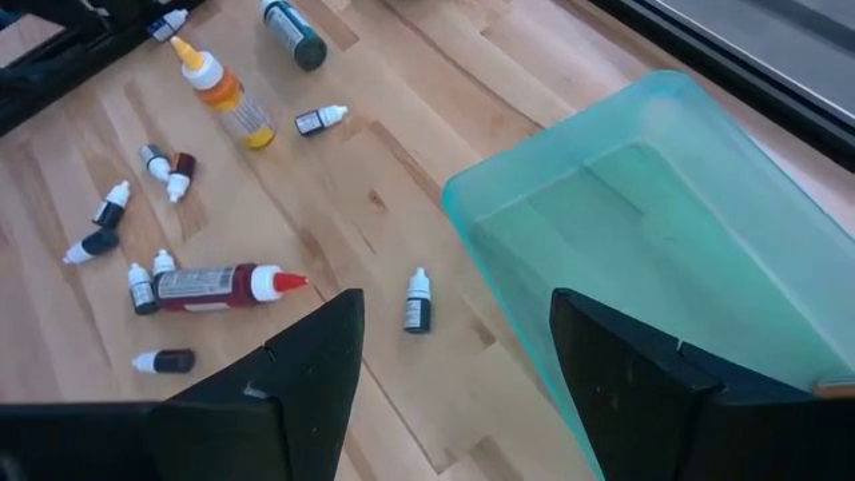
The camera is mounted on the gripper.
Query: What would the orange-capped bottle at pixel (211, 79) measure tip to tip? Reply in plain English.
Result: The actual length of the orange-capped bottle at pixel (211, 79) is close to 4.5 inches.
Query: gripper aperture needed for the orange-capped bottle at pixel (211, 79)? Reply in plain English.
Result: The orange-capped bottle at pixel (211, 79) is roughly 1.3 inches across.
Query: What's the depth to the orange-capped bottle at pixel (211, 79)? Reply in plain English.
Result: Relative to the camera, the orange-capped bottle at pixel (211, 79) sits at a depth of 13.4 inches.
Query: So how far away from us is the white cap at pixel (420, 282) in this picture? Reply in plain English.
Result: In this image, the depth of the white cap at pixel (420, 282) is roughly 12.8 inches.
